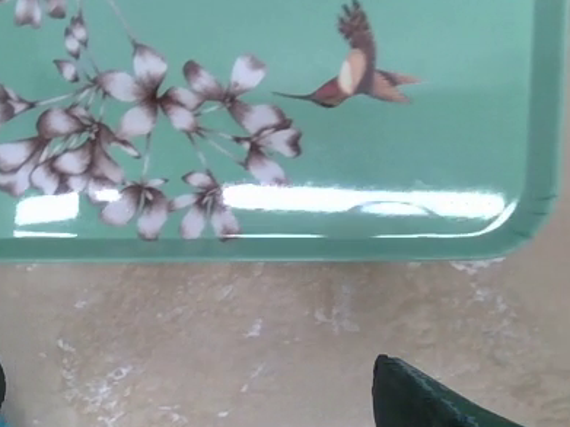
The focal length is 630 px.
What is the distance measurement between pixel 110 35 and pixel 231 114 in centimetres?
7.5

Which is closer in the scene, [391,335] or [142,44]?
[142,44]

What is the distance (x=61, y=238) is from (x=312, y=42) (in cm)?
17.1

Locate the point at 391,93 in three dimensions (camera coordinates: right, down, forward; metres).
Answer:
(0.058, -0.065, 0.360)

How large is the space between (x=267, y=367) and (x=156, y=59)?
0.18 meters

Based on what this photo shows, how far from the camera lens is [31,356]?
0.32 meters

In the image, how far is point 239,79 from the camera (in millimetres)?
341

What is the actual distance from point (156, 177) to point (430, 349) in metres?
0.19

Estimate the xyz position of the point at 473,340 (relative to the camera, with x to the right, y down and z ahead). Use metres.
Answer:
(0.110, 0.075, 0.378)

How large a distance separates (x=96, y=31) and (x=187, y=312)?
0.513 feet

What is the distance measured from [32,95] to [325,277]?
186 mm

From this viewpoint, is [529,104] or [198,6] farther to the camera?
[529,104]

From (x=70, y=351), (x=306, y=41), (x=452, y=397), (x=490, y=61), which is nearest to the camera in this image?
(x=452, y=397)

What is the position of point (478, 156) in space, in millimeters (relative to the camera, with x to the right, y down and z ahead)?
(109, -32, 372)

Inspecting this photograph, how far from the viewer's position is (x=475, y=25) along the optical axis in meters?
0.37

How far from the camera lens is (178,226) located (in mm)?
336

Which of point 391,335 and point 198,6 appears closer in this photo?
point 198,6

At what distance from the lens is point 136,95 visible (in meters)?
0.33

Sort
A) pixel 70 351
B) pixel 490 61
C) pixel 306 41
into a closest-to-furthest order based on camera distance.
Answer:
1. pixel 70 351
2. pixel 306 41
3. pixel 490 61

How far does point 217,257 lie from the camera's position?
33.3cm

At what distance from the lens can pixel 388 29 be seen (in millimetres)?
359

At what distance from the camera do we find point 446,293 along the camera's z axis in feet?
1.23

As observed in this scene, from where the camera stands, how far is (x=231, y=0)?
34.0 centimetres
